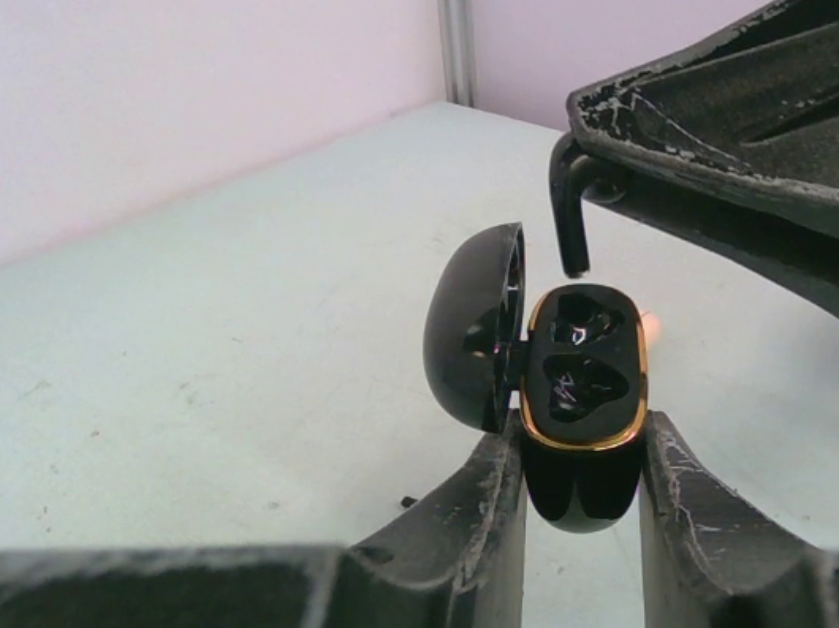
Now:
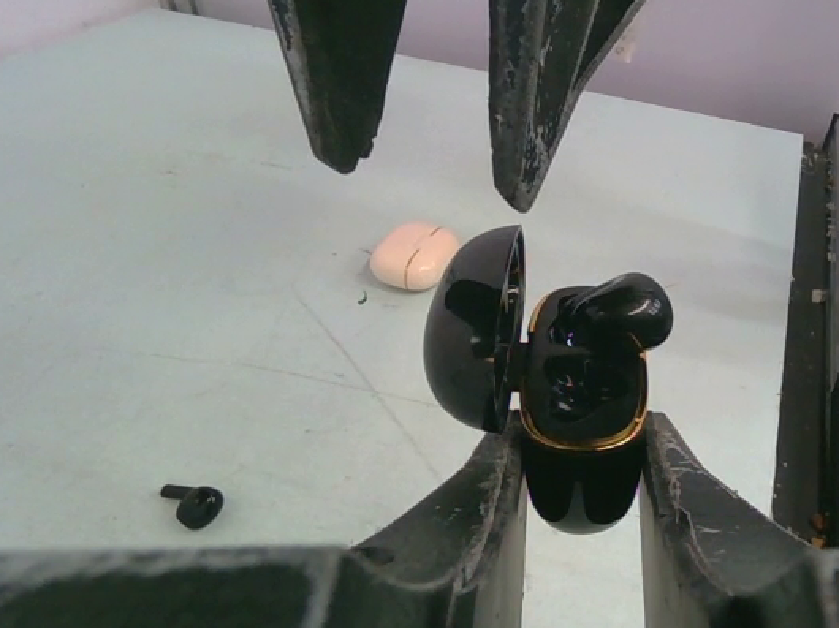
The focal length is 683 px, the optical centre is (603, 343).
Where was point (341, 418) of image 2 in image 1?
hidden
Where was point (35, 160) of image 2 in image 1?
[346, 221]
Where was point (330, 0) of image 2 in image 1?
moved
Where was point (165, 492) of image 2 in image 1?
[404, 502]
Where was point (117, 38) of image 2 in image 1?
[413, 125]
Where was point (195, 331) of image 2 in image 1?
hidden
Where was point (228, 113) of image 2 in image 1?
[486, 192]
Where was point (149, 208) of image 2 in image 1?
[419, 267]
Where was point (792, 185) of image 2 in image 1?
out of view
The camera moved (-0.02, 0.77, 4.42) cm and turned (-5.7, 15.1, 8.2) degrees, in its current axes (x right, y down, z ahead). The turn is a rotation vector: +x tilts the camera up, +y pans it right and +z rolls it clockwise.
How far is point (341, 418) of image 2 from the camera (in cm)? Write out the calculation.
Match in image 1: hidden, so can't triangulate
Estimated depth ~ 33.9 cm
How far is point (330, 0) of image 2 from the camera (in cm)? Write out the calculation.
Match in image 1: it moved, so can't triangulate
Estimated depth ~ 11.8 cm
